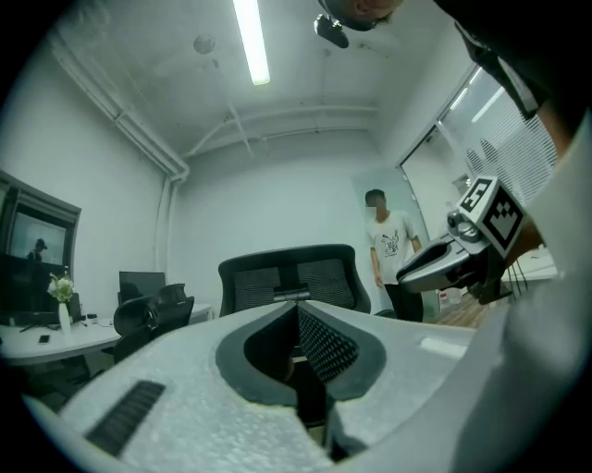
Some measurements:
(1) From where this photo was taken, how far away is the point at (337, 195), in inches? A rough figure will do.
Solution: Roughly 79in
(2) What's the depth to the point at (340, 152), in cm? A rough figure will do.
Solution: Roughly 220cm
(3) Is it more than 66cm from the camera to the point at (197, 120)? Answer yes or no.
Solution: Yes
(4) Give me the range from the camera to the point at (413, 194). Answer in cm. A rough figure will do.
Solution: Roughly 191cm
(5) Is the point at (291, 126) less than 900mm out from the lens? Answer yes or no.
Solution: No
